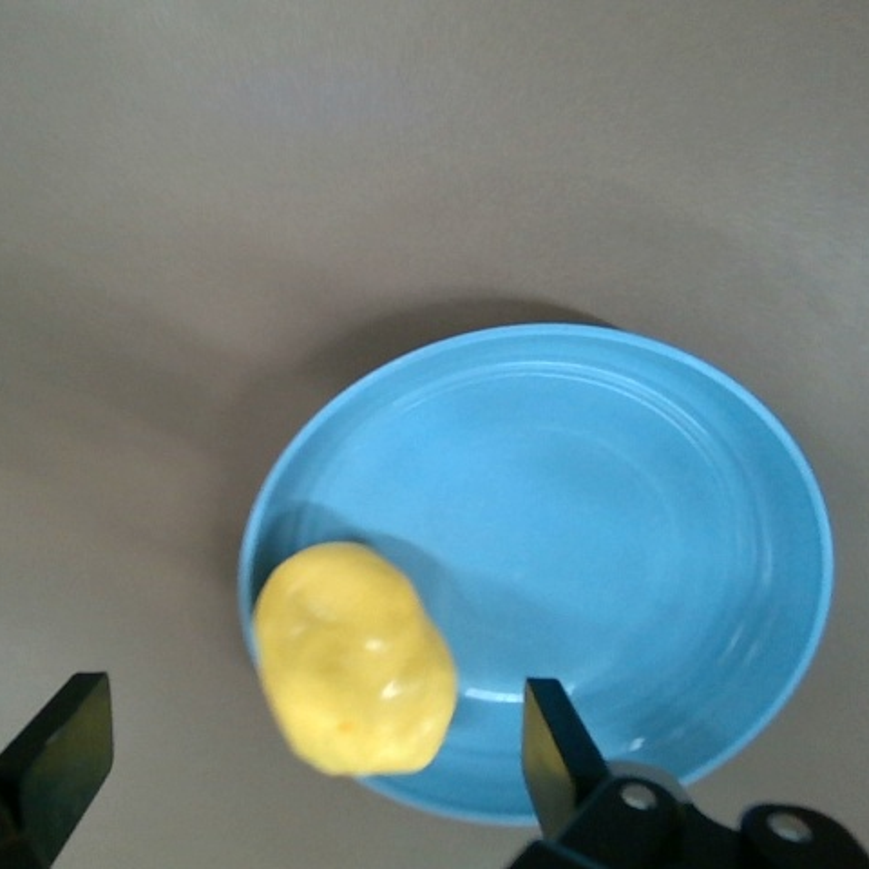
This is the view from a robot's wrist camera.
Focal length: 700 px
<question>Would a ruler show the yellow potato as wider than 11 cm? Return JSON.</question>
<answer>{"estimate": false}</answer>
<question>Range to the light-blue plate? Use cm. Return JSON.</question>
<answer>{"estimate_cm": 24.8}</answer>
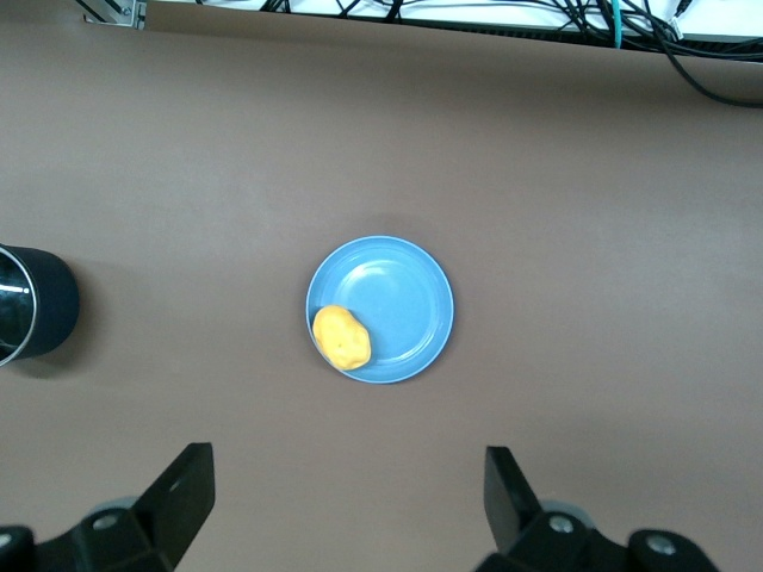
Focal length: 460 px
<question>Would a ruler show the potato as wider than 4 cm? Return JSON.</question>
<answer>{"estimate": true}</answer>
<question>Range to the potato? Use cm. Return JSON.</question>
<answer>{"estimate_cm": 59.3}</answer>
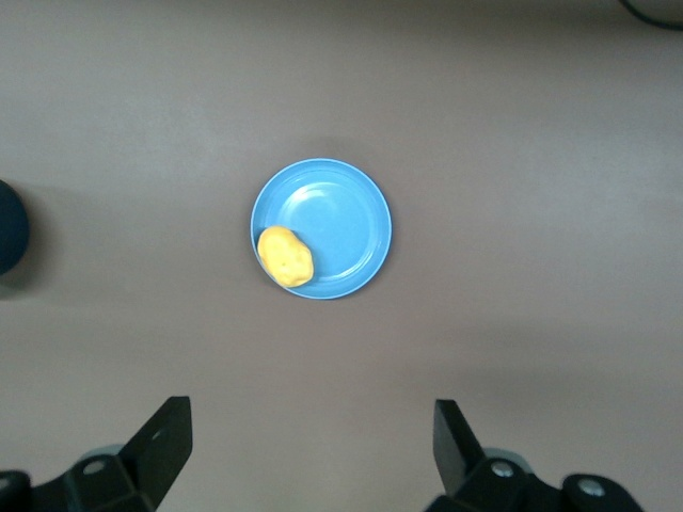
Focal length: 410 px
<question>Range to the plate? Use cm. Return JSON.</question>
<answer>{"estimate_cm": 59.9}</answer>
